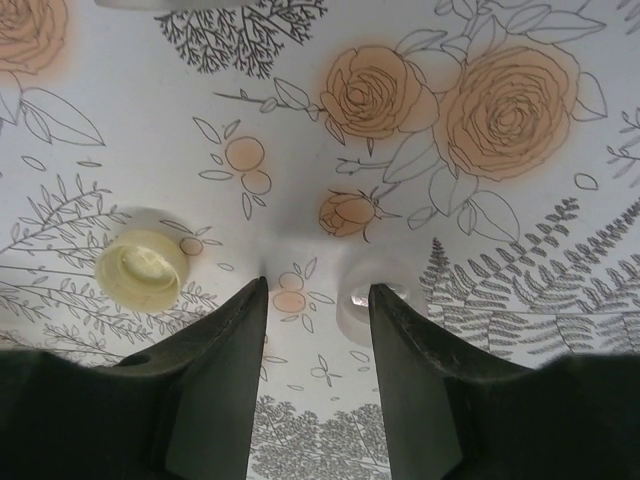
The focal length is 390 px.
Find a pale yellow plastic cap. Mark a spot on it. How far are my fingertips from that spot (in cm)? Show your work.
Where the fingertips would meet: at (317, 289), depth ~ 14.9 cm
Pale yellow plastic cap: at (143, 267), depth ~ 14.9 cm
Ahead = object depth - fingertip depth = 14.9 - 14.9 = 0.0 cm
Right of the fingertips ~ -6.6 cm
Down from the fingertips ~ -0.8 cm
Total distance = sqrt(ahead**2 + right**2 + down**2) = sqrt(0.0**2 + (-6.6)**2 + (-0.8)**2) = 6.6 cm
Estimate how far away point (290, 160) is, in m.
0.126
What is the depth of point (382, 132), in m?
0.120
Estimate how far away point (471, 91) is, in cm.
11.3
